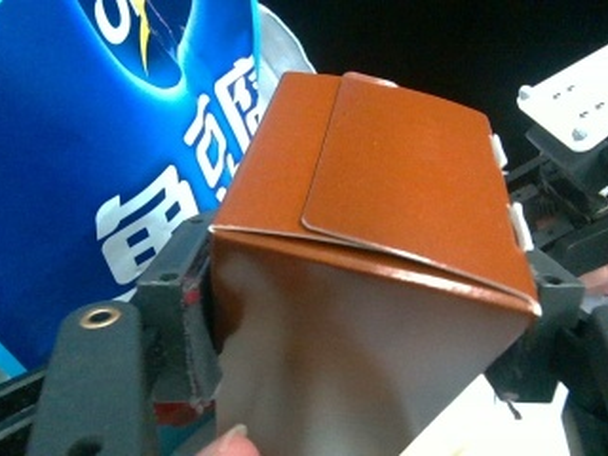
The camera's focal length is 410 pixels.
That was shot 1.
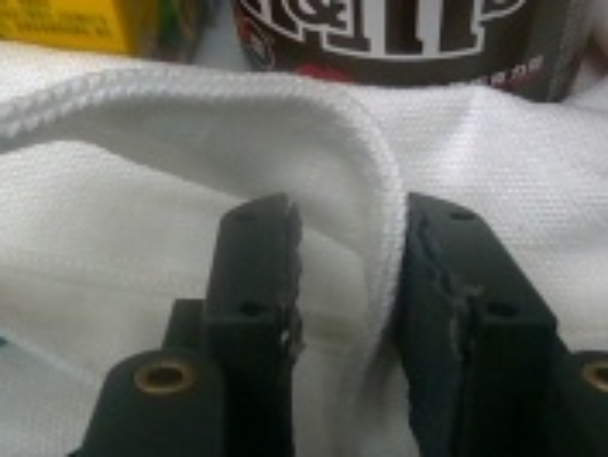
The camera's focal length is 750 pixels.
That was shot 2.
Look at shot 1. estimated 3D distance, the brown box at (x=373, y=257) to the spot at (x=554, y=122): 18.8cm
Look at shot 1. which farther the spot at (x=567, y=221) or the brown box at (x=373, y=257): the spot at (x=567, y=221)
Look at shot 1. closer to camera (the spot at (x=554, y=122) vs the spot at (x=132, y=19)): the spot at (x=132, y=19)
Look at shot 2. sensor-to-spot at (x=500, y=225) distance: 9.8cm
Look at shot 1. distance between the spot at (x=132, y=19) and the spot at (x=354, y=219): 8.0cm
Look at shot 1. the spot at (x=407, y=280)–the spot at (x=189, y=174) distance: 8.2cm
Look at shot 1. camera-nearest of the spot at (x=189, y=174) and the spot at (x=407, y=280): the spot at (x=407, y=280)
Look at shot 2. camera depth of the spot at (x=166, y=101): 7.5cm
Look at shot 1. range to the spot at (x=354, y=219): 7.3cm
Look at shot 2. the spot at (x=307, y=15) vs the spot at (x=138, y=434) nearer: the spot at (x=138, y=434)
